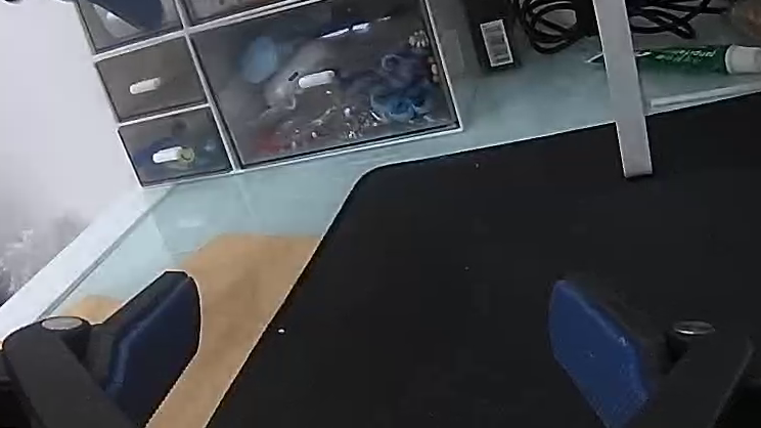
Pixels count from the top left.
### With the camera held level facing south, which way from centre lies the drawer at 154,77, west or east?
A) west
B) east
B)

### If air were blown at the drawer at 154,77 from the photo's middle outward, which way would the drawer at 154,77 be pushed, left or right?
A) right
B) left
B)

